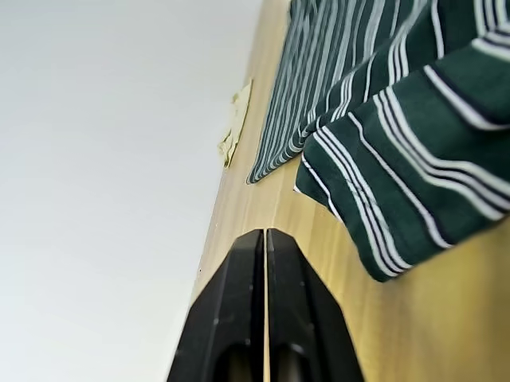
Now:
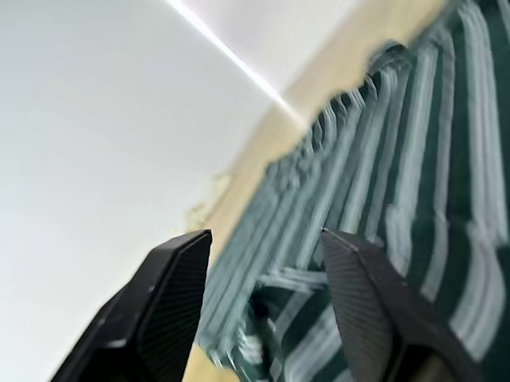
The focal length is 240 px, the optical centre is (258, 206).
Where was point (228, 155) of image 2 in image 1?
[236, 57]
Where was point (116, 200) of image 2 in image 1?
[148, 142]
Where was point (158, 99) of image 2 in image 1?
[140, 17]
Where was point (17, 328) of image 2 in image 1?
[117, 272]
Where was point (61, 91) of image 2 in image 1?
[47, 45]
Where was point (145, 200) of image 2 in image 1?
[173, 133]
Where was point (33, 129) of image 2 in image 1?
[41, 93]
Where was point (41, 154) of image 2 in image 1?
[61, 116]
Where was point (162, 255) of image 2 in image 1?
on the gripper
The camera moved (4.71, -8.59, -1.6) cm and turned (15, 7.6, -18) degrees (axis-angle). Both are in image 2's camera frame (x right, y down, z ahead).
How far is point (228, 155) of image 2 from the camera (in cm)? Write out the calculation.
Same point in image 1: (236, 57)
Lens distortion: small
With the camera's turn undone = (236, 57) rotated by (-15, -7.6, 18) degrees = (241, 128)
Shift in y = 128 − 155 = -27 px
Pixels from centre = 128 − 206 = -78 px
Depth = (focal length × move down − pixels from centre × move ahead) / shift = (240 × (-8.59) − (-78) × (-1.6)) / (-27) = (-2061.6 − 124.8) / (-27) = -2186.4 / (-27) = 81.0 cm
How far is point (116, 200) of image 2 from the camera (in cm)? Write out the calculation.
Same point in image 1: (148, 142)
Lens distortion: small
With the camera's turn undone = (148, 142) rotated by (-15, -7.6, 18) degrees = (131, 168)
Shift in y = 168 − 200 = -32 px
Pixels from centre = 168 − 206 = -38 px
Depth = (focal length × move down − pixels from centre × move ahead) / shift = (240 × (-8.59) − (-38) × (-1.6)) / (-32) = (-2061.6 − 60.8) / (-32) = -2122.4 / (-32) = 66.3 cm
